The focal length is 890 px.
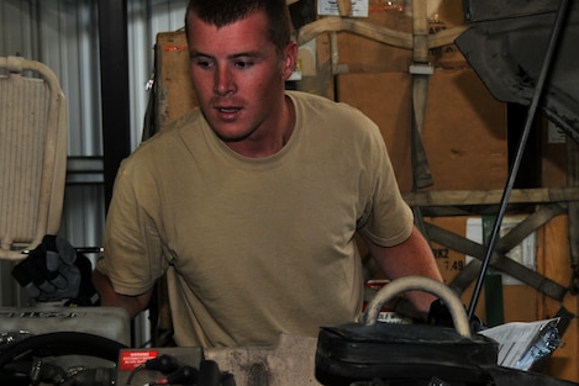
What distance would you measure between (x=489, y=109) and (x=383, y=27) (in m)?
0.66

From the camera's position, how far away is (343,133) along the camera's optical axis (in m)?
2.75

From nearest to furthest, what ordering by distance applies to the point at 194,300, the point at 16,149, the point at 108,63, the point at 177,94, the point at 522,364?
the point at 522,364 → the point at 16,149 → the point at 194,300 → the point at 177,94 → the point at 108,63

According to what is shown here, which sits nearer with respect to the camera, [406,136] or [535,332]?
[535,332]

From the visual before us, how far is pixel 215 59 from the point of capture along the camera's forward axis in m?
2.42

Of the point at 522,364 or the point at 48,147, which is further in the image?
the point at 48,147

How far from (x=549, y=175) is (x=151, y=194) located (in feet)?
8.32

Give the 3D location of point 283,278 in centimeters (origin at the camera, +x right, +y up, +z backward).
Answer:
(-2, -25, -259)

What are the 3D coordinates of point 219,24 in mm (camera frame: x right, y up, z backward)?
(-188, 451, -2415)

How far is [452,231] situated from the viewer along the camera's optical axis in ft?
14.3

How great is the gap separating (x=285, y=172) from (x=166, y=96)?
6.11ft

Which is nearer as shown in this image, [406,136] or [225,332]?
[225,332]

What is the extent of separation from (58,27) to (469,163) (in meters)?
3.01

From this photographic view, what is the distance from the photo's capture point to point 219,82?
2.42 meters

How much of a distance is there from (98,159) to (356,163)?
3.48m

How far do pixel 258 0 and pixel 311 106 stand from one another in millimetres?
440

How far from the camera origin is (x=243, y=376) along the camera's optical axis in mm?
1792

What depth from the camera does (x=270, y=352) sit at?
1.80 meters

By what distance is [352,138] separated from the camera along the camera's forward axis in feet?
9.00

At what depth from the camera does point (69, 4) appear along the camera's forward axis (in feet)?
19.5

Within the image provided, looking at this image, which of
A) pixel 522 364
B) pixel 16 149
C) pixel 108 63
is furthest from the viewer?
pixel 108 63

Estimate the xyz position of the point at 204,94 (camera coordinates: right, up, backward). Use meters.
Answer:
(-0.23, 0.27, -2.45)

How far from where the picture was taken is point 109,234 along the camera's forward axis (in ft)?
8.72
